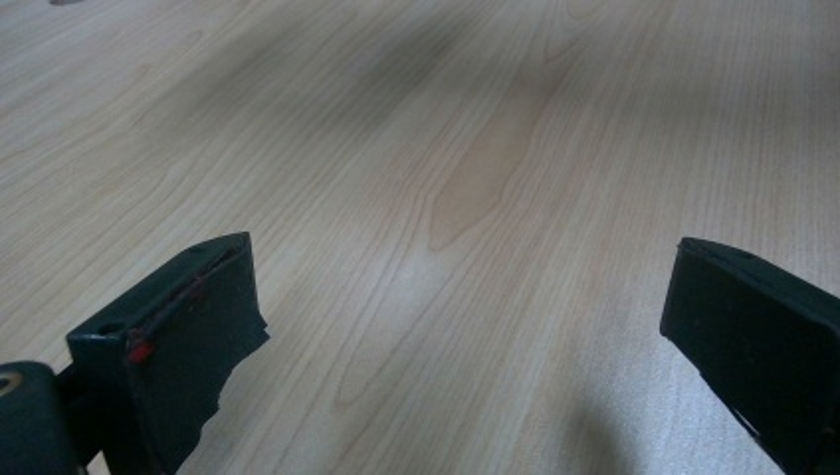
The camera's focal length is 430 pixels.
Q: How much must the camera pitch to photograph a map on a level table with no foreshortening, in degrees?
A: roughly 39 degrees
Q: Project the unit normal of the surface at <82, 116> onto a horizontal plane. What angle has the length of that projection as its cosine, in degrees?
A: roughly 90 degrees
